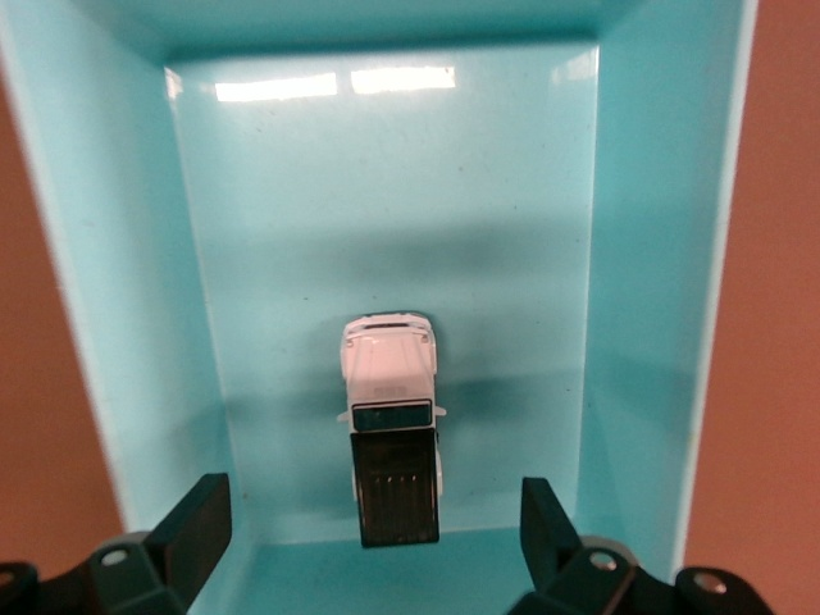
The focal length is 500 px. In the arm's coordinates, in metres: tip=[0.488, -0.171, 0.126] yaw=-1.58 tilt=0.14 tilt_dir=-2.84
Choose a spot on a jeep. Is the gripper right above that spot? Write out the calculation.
Jeep: pixel (387, 372)
Where the gripper would land: (381, 380)
Error right in the image ~ 0.003 m
Error up in the image ~ 0.003 m
Image right, in the arm's axes = (cos(yaw), sin(yaw)) = (cos(-1.58), sin(-1.58)) = (-0.009, -1.000)
Image up, in the arm's axes = (-sin(yaw), cos(yaw)) = (1.000, -0.009)
Move = error right * image right + error up * image up = 0.003 * (-0.009, -1.000) + 0.003 * (1.000, -0.009) = (0.003, -0.003) m
Goal = tip + move = (0.488, -0.171) + (0.003, -0.003) = (0.491, -0.174) m
Length of the move = sqrt(0.003**2 + (-0.003)**2) = 0.004 m
Lined up (within 0.02 m)? 0.004 < 0.02, so yes
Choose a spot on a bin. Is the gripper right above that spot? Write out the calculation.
Bin: pixel (647, 256)
Where the gripper would land: (381, 380)
Error right in the image ~ 0.122 m
Error up in the image ~ 0.064 m
Image right, in the arm's axes = (cos(yaw), sin(yaw)) = (cos(-1.58), sin(-1.58)) = (-0.009, -1.000)
Image up, in the arm's axes = (-sin(yaw), cos(yaw)) = (1.000, -0.009)
Move = error right * image right + error up * image up = 0.122 * (-0.009, -1.000) + 0.064 * (1.000, -0.009) = (0.063, -0.123) m
Goal = tip + move = (0.488, -0.171) + (0.063, -0.123) = (0.551, -0.294) m
Length of the move = sqrt(0.063**2 + (-0.123)**2) = 0.138 m
Lined up (within 0.02 m)? 0.138 >= 0.02, so no
